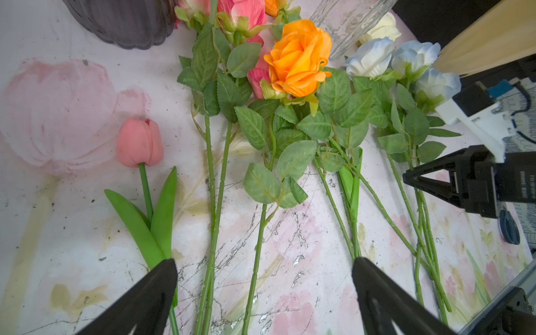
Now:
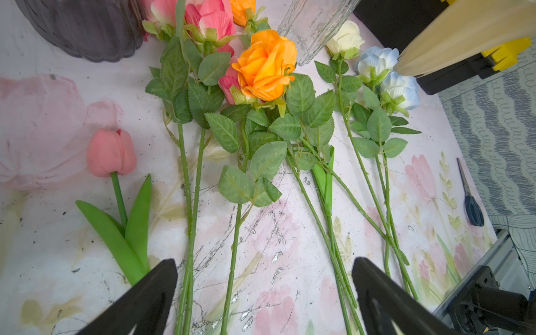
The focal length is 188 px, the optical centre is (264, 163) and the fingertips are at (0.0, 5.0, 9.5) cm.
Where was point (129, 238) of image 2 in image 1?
[154, 230]
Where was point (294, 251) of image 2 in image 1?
[316, 256]
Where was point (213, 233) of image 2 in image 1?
[235, 231]
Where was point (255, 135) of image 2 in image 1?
[282, 132]
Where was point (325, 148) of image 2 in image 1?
[354, 150]
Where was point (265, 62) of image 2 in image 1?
[300, 56]
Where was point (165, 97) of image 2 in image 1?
[196, 88]
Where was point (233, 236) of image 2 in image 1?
[256, 237]
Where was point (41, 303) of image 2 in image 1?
[70, 288]
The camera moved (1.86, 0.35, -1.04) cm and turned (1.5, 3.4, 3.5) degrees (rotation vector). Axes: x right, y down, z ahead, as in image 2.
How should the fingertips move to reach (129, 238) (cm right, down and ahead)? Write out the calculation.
Same point in image 1: (154, 230)
Lens distortion: small
Corrected for the turn = (154, 230) rotated by (-1.5, -3.4, -3.5) degrees = (142, 246)
Shift in x = 142 - 129 = 13 px
Pixels from centre = 142 - 264 = -122 px
Depth = (focal length × move right - pixels from centre × move ahead) / shift = (188 × 1.86 - (-122) × (-1.04)) / 13 = (349.68 - 126.88) / 13 = 222.8 / 13 = 17.1 cm
Right of the camera ≈ -12.2 cm
Down from the camera ≈ 6.5 cm
From the fingertips = (right, down, depth) - fingertips = (-12.2, 6.5, 17.1) - (0.0, 5.0, 9.5) = (-12.2, 1.5, 7.6) cm
Between the fingers? no
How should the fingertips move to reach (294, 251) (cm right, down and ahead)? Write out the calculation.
Same point in image 1: (316, 256)
Lens distortion: small
Corrected for the turn = (316, 256) rotated by (-1.5, -3.4, -3.5) degrees = (310, 258)
Shift in x = 310 - 294 = 16 px
Pixels from centre = 310 - 264 = 46 px
Depth = (focal length × move right - pixels from centre × move ahead) / shift = (188 × 1.86 - 46 × (-1.04)) / 16 = (349.68 - (-47.84)) / 16 = 397.52 / 16 = 24.8 cm
Right of the camera ≈ 4.1 cm
Down from the camera ≈ 11.0 cm
From the fingertips = (right, down, depth) - fingertips = (4.1, 11.0, 24.8) - (0.0, 5.0, 9.5) = (4.1, 6.0, 15.3) cm
Between the fingers? no
